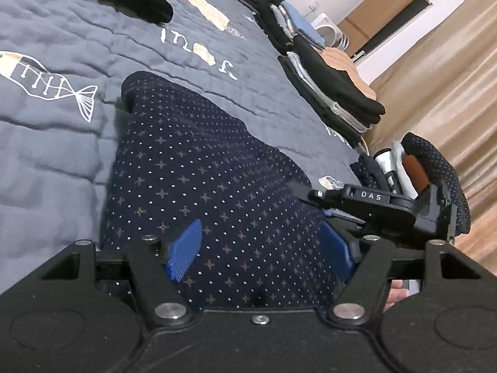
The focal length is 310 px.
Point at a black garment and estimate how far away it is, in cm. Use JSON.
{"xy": [341, 91], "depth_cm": 86.4}
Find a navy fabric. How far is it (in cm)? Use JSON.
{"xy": [187, 159], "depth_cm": 20.5}
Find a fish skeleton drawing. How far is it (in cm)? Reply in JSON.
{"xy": [25, 71], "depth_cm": 20.7}
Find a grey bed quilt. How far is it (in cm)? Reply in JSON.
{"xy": [20, 150], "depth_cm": 16.8}
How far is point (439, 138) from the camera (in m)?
1.49
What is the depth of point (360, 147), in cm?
107.2
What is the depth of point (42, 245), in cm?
14.5
